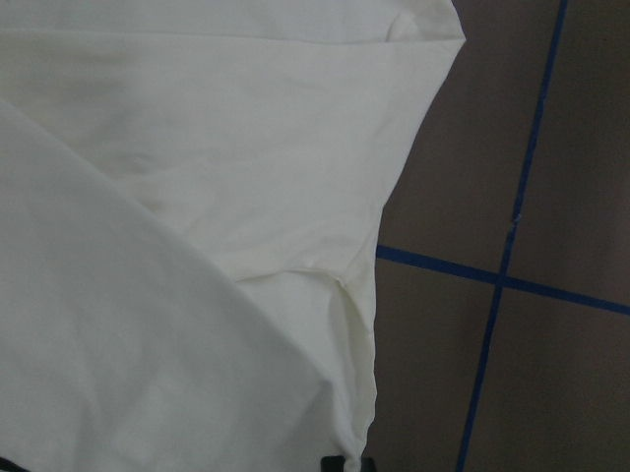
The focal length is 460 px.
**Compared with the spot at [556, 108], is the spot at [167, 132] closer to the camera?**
yes

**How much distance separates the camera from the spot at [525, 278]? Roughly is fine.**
43 cm

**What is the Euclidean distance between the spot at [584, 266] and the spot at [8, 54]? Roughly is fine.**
51 cm

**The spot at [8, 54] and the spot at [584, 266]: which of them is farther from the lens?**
the spot at [584, 266]

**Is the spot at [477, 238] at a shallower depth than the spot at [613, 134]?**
yes

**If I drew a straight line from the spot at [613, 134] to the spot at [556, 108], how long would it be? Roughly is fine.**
10 cm

